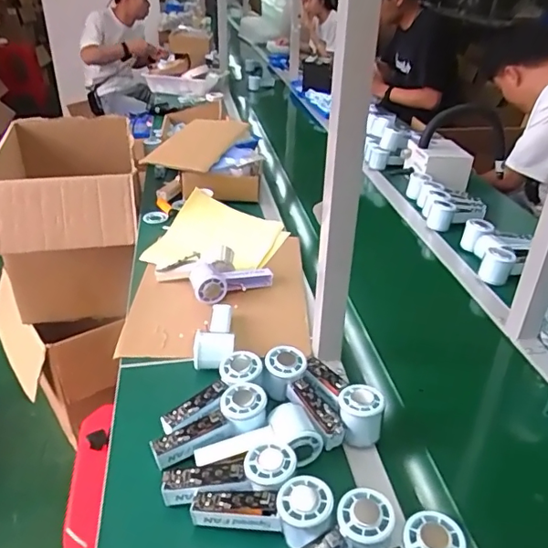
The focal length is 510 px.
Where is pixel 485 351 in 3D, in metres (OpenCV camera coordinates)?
(0.413, 0.151, 1.002)

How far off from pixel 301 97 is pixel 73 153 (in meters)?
1.009

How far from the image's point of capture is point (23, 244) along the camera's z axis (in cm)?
115.7

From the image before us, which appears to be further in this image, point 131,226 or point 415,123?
point 415,123

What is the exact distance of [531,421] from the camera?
2.878ft

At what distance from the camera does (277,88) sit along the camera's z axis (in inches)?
92.85

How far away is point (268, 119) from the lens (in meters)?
2.410

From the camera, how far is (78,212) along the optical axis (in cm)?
119.7

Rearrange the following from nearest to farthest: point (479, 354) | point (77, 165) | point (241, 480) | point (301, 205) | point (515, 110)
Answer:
point (241, 480) < point (479, 354) < point (77, 165) < point (515, 110) < point (301, 205)

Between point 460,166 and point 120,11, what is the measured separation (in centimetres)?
197.3

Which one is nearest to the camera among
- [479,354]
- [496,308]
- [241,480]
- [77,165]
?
[241,480]

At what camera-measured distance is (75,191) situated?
46.80 inches

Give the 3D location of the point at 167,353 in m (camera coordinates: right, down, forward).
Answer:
(-0.166, 0.123, 0.800)

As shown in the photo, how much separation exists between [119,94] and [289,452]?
2.461 meters

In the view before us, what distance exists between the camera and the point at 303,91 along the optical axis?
214.3cm

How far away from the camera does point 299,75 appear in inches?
88.37

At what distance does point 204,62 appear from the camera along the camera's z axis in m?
2.211

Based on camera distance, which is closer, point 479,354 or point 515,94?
point 479,354

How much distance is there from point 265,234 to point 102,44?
1960 millimetres

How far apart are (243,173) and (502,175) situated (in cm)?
85.4

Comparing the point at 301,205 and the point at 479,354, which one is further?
the point at 301,205

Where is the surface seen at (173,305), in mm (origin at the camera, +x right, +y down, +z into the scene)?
(-181, 57, 922)

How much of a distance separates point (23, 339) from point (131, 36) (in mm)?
1834
